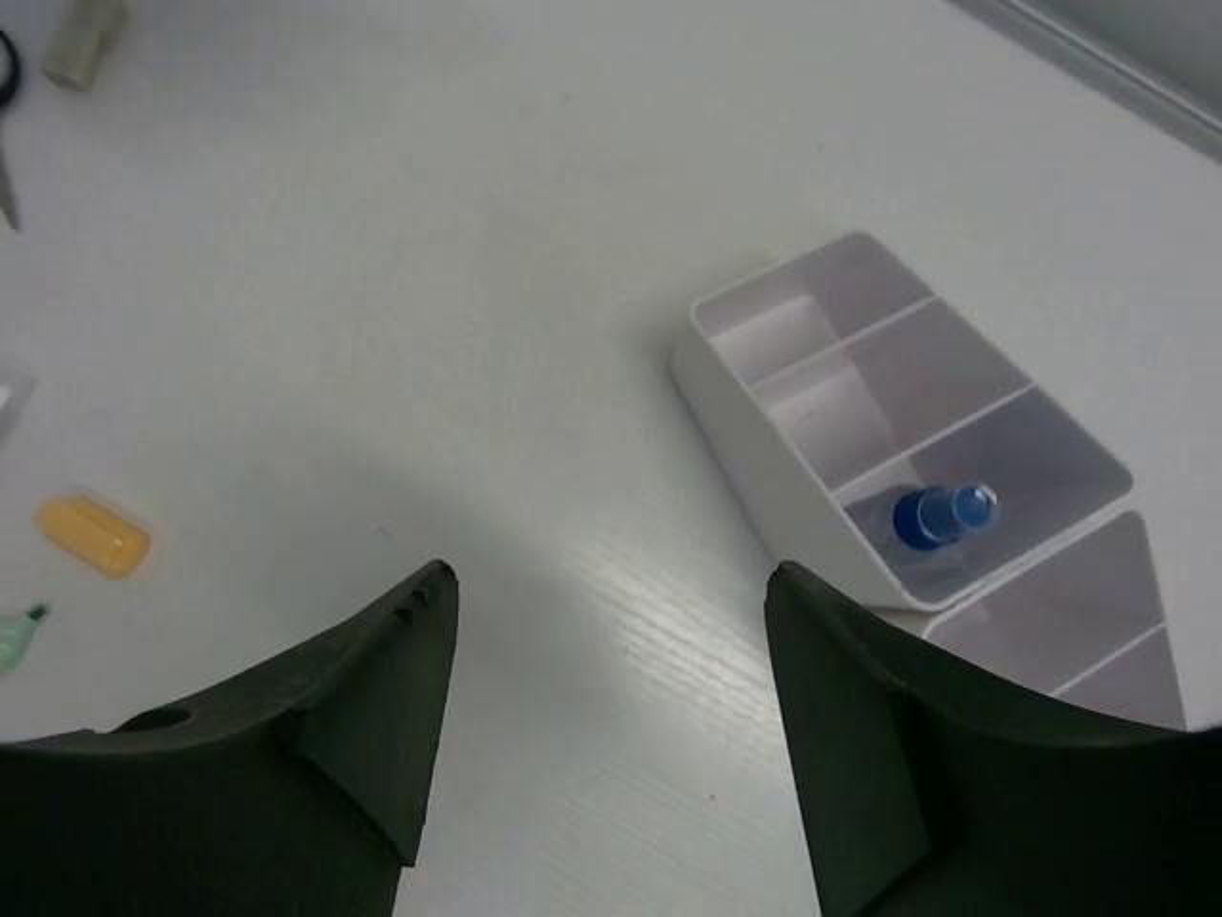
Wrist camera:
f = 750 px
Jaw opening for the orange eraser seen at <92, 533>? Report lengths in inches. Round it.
Approximately 1 inch.
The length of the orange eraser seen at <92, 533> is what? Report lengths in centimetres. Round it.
Approximately 5 centimetres.
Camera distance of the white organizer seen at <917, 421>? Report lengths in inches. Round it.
Approximately 14 inches.
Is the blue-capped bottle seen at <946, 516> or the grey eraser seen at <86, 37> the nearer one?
The blue-capped bottle.
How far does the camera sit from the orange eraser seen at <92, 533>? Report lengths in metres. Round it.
Approximately 0.34 metres.
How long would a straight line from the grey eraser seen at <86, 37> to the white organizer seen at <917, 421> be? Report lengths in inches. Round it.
Approximately 18 inches.
